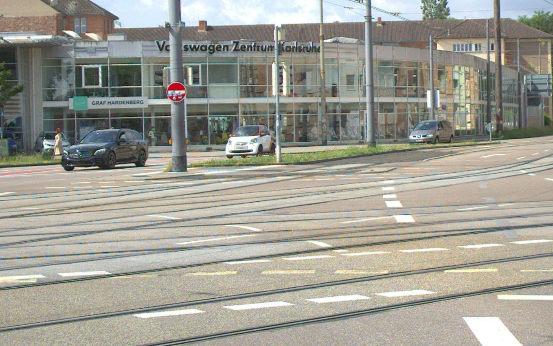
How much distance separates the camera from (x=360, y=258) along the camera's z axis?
14.5 m

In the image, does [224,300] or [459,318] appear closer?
[459,318]

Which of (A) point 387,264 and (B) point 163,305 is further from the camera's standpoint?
(A) point 387,264

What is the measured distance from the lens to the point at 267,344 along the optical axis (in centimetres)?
906

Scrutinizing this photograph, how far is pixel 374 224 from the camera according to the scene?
62.8 ft

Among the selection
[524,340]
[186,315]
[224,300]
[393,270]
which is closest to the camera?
[524,340]

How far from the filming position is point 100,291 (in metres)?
12.2

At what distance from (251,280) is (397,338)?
3.66 meters

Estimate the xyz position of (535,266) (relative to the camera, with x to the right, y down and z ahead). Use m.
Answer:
(2.48, 0.89, 13.36)

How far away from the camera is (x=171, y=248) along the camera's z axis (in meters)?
16.2

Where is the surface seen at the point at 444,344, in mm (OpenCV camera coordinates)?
(1081, 1096, 9000)

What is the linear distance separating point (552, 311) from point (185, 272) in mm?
4297

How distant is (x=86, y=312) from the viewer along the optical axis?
10.8 metres

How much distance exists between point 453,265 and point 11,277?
168 inches

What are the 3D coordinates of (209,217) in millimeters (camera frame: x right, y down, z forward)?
(-1028, 686, 21569)

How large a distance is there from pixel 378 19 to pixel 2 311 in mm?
53763

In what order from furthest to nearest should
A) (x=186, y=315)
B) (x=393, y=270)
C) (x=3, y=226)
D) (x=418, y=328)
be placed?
(x=3, y=226), (x=393, y=270), (x=186, y=315), (x=418, y=328)

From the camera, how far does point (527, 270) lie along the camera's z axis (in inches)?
507

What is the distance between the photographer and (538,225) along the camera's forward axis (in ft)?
61.0

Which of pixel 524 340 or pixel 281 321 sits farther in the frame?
pixel 281 321

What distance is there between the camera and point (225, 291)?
12040 mm

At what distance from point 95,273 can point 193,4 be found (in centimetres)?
2960

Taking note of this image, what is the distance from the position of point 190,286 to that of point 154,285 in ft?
1.05
